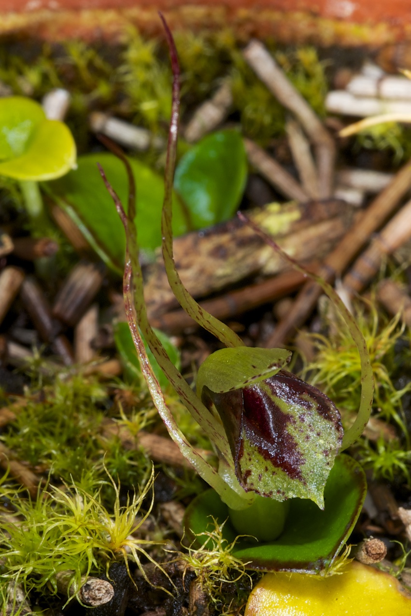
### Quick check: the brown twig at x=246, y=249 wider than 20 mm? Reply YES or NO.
NO

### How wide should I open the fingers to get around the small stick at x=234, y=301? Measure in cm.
0.3 cm

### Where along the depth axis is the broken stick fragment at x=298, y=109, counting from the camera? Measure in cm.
13.3 cm

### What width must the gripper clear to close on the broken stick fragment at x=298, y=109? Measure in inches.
0.1 in

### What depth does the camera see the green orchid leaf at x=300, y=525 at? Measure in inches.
3.6 in

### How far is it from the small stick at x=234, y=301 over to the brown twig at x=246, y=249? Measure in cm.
0.8 cm

